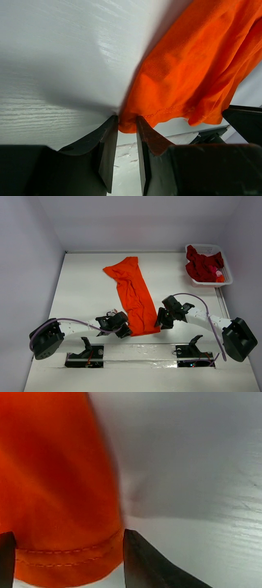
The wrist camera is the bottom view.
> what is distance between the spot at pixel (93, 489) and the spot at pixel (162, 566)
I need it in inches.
1.8
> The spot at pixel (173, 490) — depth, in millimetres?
142
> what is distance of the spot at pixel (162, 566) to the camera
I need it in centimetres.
10.8
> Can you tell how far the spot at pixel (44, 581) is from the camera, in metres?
0.154
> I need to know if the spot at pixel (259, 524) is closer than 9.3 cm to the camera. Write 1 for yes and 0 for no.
0
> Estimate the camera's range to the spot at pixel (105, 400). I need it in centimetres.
12.4
